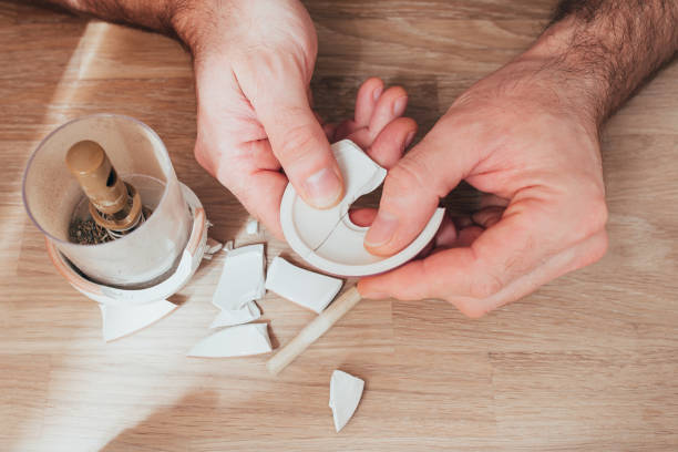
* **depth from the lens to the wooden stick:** 36.5 cm
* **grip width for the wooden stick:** 0.8 cm
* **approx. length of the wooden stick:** 6.0 cm
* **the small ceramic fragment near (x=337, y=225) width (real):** 7.7 cm
